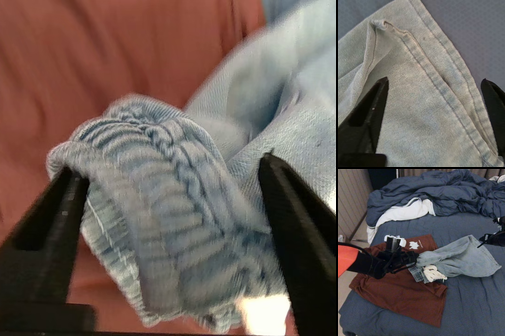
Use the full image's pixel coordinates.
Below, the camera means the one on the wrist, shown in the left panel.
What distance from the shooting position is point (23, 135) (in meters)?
0.170

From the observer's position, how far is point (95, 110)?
0.201m

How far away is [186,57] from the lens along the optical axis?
0.243 metres

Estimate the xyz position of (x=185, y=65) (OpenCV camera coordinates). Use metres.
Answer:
(0.013, -0.081, 0.243)

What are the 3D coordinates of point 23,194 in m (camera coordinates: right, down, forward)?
(-0.082, 0.015, 0.169)

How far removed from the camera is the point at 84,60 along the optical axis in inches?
7.62

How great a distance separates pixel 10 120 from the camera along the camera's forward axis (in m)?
0.166

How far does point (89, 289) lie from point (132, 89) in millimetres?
147

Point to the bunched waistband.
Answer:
[155, 196]

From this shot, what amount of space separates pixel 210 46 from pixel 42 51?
0.450ft

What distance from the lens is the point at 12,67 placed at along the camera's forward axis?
16.7 centimetres

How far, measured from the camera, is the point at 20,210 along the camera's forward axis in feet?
0.551

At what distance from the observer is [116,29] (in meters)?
0.206
